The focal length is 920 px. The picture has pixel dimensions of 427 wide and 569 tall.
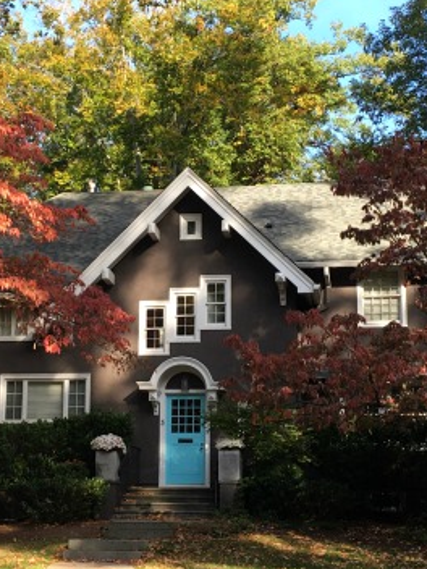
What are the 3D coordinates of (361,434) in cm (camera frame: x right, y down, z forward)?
(269, 274, 1740)

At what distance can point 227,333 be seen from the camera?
70.0 feet

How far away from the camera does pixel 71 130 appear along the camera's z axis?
3431 cm

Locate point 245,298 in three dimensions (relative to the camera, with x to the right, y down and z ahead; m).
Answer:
(0.71, 0.31, 21.60)

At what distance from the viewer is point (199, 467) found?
20.9 meters

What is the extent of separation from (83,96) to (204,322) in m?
16.0

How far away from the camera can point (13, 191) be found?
13310 millimetres

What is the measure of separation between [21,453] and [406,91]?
2245 centimetres

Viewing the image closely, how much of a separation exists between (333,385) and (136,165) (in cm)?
2032

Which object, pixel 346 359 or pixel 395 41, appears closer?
pixel 346 359

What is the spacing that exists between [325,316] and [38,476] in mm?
7461

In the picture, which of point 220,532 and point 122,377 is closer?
point 220,532

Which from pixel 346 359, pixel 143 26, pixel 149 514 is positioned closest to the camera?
pixel 346 359

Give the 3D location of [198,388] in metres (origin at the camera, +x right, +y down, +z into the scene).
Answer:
(-0.37, 2.37, 21.25)

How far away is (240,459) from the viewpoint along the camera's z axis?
1938cm

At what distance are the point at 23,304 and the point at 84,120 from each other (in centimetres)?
1937

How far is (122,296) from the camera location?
21.9 meters

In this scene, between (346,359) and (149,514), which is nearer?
(346,359)

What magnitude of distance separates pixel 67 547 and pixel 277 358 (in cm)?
466

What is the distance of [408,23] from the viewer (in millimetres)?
35509

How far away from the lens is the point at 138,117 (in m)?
33.3

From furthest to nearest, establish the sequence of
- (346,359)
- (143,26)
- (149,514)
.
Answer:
(143,26), (149,514), (346,359)

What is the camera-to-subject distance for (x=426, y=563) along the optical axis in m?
13.8
